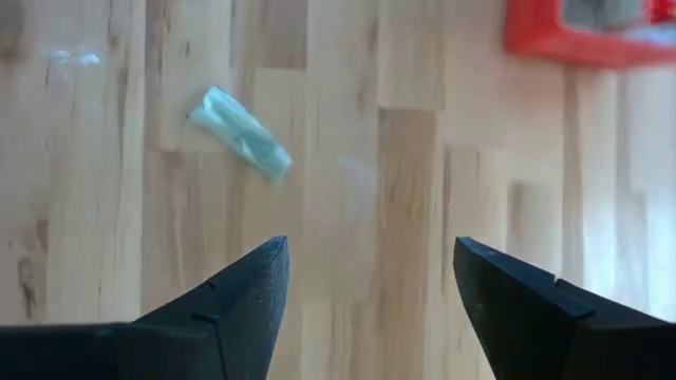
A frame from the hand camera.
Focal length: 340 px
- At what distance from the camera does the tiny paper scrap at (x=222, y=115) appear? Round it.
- 7 inches
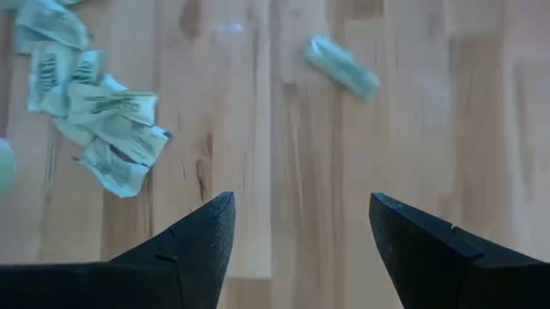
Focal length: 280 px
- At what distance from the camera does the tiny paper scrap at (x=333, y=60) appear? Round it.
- 8 inches
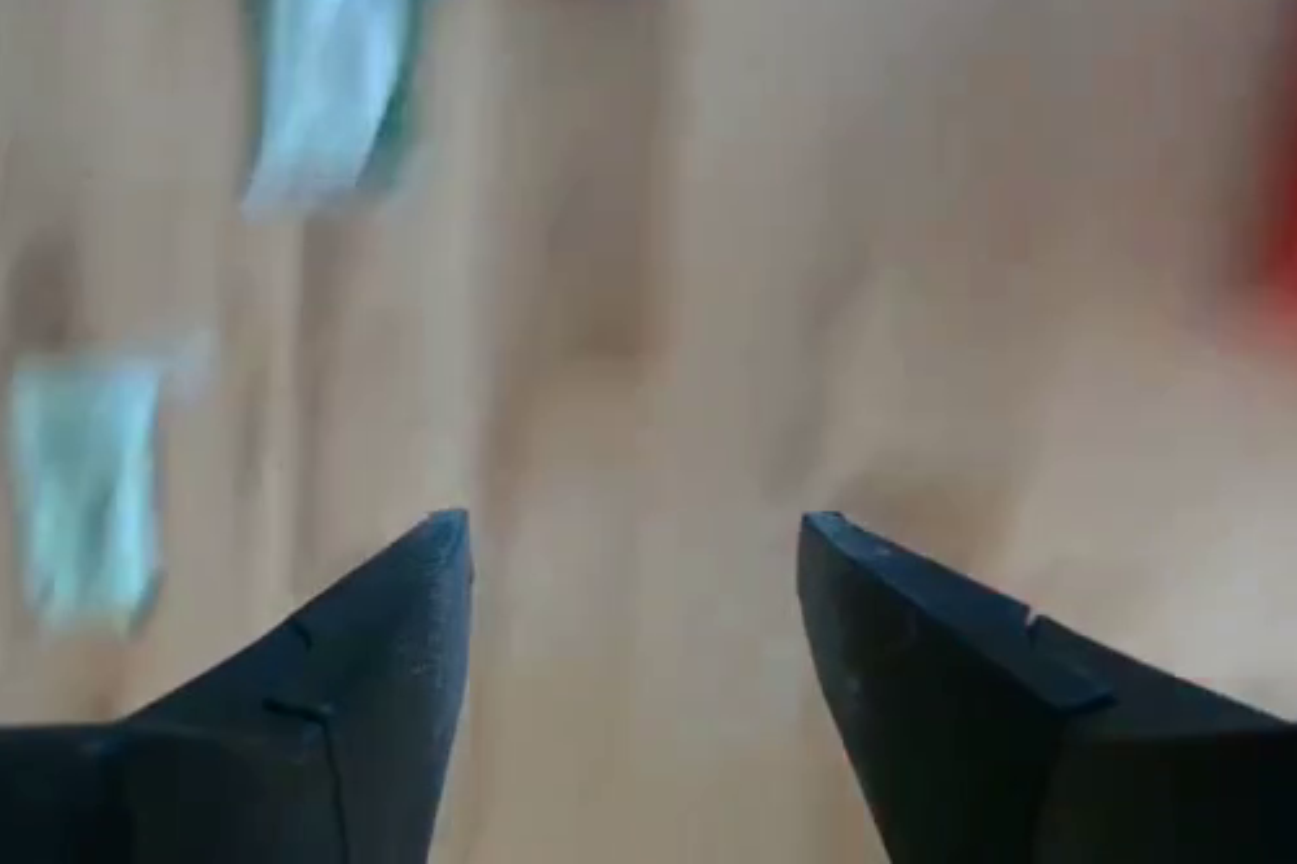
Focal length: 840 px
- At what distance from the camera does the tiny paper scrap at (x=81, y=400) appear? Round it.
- 8 inches
